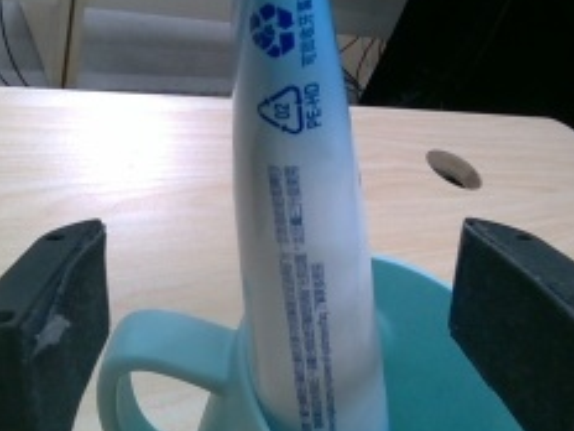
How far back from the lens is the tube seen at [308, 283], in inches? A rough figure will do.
4 inches
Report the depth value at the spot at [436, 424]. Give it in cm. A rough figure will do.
17 centimetres
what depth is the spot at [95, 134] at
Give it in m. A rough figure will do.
0.32 metres
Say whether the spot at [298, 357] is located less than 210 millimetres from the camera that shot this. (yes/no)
yes
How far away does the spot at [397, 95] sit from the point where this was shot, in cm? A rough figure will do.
153 centimetres
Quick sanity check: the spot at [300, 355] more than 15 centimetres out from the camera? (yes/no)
no
